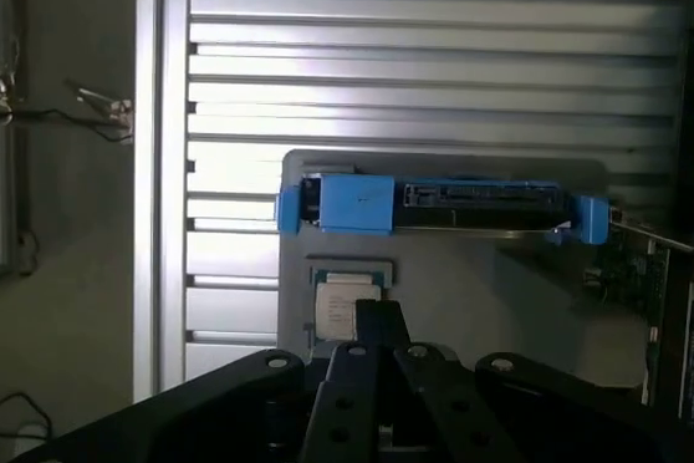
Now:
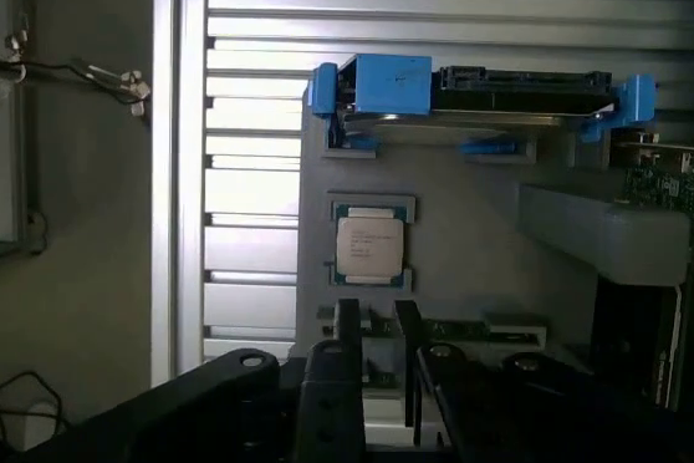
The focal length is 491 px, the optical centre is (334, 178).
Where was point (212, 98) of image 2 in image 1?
[193, 162]
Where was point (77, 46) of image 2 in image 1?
[68, 68]
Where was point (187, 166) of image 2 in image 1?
[168, 228]
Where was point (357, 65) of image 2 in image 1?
[321, 185]
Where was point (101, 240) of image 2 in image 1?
[92, 261]
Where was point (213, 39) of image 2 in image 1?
[194, 104]
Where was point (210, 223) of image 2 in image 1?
[192, 283]
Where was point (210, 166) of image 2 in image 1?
[192, 228]
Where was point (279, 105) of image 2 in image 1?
[259, 167]
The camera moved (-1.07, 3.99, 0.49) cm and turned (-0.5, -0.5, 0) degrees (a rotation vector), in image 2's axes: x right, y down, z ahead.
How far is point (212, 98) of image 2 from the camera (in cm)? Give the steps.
Same point in image 1: (193, 162)
Lens distortion: small
Without the rotation = (193, 162) rotated by (0.5, 0.5, 0) degrees = (198, 158)
Disparity in y = 158 - 98 = 60 px
Pixels from centre = 158 - 178 = -20 px
Depth = (focal length * move down - pixels from centre * move ahead) / disparity = (491 * 3.99 - (-20) * 0.49) / 60 = (1959.09 - (-9.8)) / 60 = 1968.89 / 60 = 32.8 cm
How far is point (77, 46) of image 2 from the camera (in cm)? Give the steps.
Same point in image 1: (68, 68)
Lens distortion: small
Without the rotation = (68, 68) rotated by (0.5, 0.5, 0) degrees = (73, 64)
Disparity in y = 64 - 46 = 18 px
Pixels from centre = 64 - 178 = -114 px
Depth = (focal length * move down - pixels from centre * move ahead) / disparity = (491 * 3.99 - (-114) * 0.49) / 18 = (1959.09 - (-55.86)) / 18 = 2014.95 / 18 = 111.9 cm
